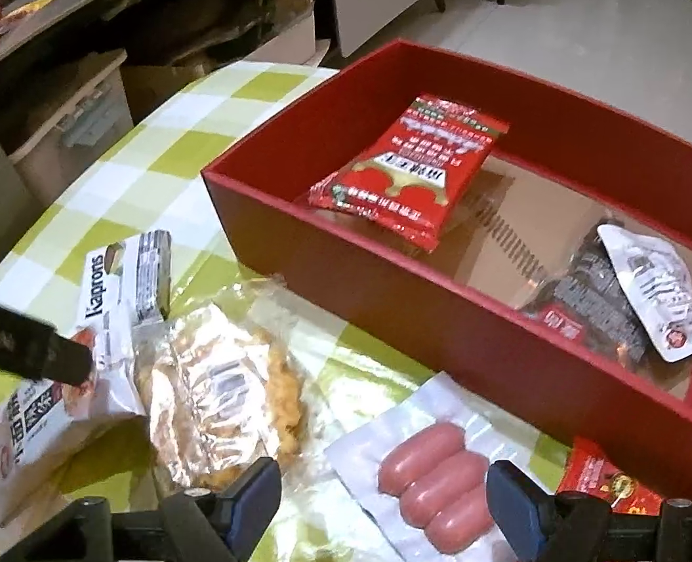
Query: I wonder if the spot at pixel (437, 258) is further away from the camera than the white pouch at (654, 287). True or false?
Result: true
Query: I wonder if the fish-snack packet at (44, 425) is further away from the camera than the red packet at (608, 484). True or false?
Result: true
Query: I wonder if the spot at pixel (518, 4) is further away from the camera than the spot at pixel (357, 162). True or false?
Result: true
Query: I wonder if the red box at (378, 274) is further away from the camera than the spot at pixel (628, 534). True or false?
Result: true
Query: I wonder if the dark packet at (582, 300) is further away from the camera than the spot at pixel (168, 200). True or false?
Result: false
